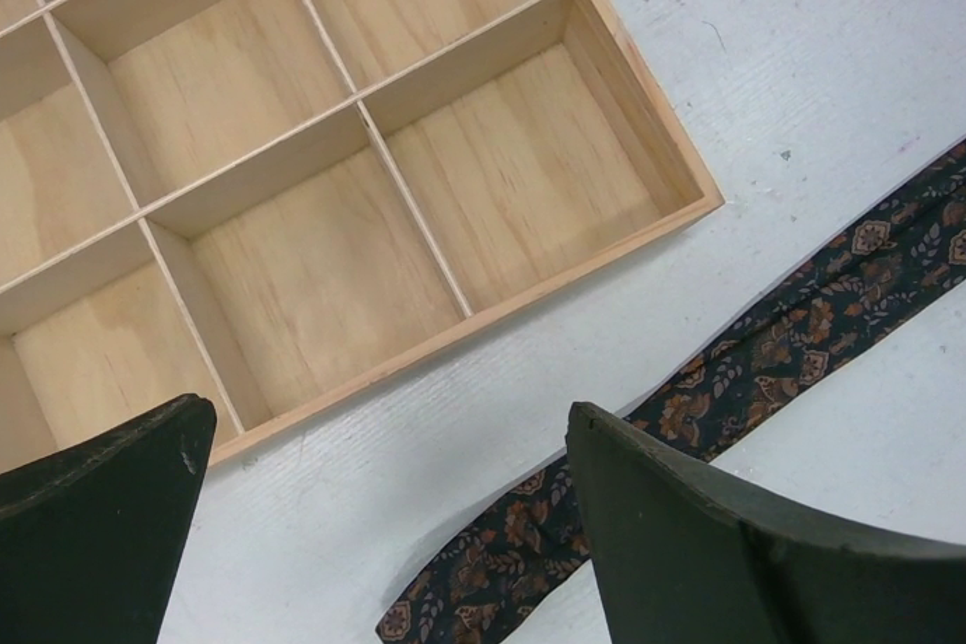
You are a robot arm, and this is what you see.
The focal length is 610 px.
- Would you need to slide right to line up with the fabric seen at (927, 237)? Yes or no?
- yes
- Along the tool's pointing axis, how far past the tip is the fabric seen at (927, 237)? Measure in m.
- 0.137 m
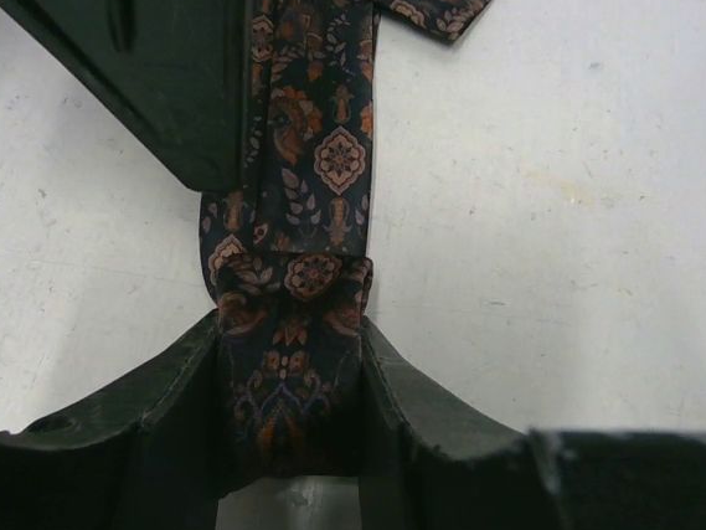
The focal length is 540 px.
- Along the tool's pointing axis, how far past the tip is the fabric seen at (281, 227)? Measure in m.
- 0.027 m
